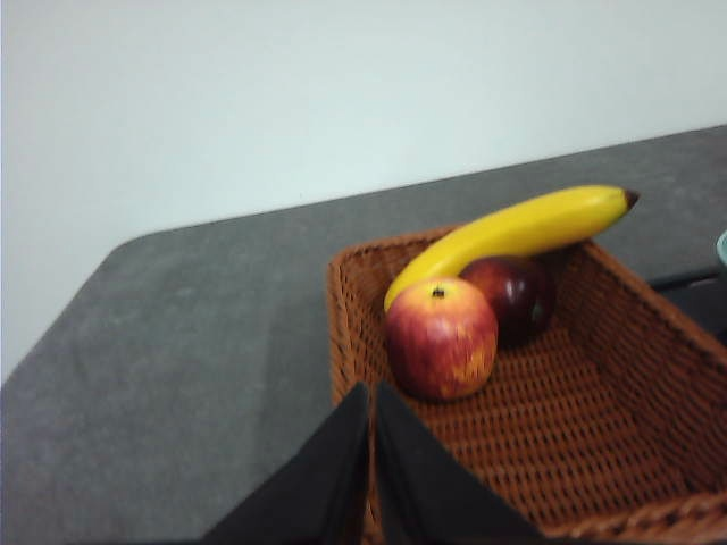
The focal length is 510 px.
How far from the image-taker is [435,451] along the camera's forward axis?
0.09m

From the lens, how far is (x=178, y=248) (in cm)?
65.2

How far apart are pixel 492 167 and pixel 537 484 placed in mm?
532

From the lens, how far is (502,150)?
714mm

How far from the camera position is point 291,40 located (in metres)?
0.61

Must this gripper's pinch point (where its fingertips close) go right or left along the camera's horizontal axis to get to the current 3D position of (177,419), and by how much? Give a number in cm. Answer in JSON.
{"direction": "left", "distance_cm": 13.7}

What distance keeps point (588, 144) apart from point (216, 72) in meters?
0.51

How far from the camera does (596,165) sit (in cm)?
68.0

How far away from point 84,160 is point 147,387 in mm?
385

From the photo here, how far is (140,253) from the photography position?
2.155 ft

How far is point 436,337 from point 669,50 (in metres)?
0.62

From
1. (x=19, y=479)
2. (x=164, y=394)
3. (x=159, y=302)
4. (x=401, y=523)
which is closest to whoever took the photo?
(x=401, y=523)

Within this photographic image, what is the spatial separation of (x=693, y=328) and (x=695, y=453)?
0.06 m

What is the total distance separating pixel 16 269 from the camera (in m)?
0.70

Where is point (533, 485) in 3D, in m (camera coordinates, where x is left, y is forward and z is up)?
(-0.083, 0.266, -0.109)

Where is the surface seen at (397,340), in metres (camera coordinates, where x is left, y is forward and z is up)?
(-0.015, 0.310, -0.040)

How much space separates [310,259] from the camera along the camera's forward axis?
56.2cm

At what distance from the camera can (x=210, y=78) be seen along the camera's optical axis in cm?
62.1

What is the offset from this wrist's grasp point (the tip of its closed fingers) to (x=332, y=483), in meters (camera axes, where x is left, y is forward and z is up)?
(0.007, -0.044, -0.003)

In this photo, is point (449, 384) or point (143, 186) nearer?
point (449, 384)

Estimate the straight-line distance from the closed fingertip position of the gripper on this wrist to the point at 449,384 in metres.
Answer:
0.19

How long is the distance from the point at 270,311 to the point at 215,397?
0.11 meters

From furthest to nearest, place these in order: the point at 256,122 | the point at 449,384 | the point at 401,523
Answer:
1. the point at 256,122
2. the point at 449,384
3. the point at 401,523

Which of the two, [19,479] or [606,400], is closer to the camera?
[606,400]

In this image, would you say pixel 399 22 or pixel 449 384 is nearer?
pixel 449 384

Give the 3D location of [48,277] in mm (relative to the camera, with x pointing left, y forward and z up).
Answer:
(443, 709, -6)

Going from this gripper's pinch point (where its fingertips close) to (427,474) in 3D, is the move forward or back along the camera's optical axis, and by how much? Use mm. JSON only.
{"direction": "back", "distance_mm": 42}
